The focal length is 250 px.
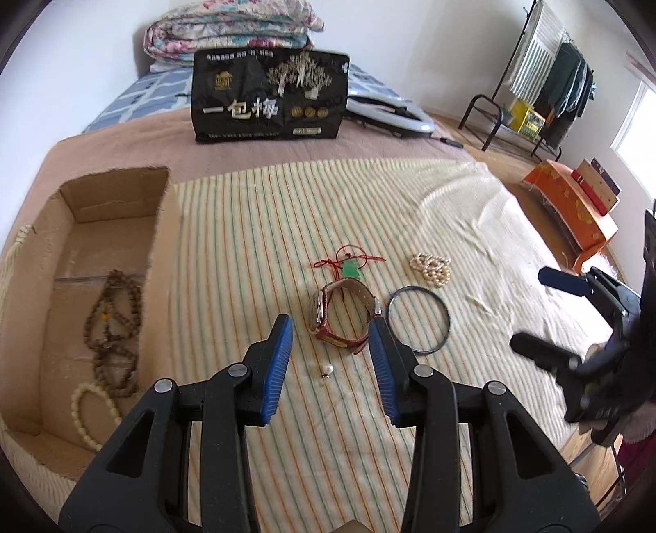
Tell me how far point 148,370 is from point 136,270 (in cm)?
11.8

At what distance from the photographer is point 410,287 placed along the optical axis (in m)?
0.241

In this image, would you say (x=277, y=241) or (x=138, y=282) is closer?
(x=138, y=282)

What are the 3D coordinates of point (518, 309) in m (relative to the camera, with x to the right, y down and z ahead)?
(0.248, 0.066, 0.257)

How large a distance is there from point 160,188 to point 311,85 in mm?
266

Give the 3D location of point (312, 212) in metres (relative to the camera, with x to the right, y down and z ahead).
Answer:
(-0.018, -0.051, 0.276)

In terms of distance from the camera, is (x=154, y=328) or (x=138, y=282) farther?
(x=138, y=282)

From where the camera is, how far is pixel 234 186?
0.907ft

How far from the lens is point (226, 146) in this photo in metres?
0.330

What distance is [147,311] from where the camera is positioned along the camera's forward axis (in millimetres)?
121

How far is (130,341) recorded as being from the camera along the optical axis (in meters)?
0.150

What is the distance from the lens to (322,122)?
359mm

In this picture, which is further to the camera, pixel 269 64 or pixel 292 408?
pixel 269 64

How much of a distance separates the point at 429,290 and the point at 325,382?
0.141 metres

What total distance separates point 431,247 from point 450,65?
6.638 feet

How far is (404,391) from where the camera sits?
69 mm

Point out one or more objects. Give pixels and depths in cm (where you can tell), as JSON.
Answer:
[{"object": "cardboard box", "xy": [115, 201], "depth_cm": 19.4}, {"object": "red-strapped watch", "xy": [342, 314], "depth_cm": 21.3}, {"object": "loose pearl", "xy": [327, 370], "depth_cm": 17.9}, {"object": "striped blanket", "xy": [254, 230], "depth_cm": 24.5}, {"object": "pale bracelet", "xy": [88, 414]}]

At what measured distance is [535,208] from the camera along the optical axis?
4.018 feet
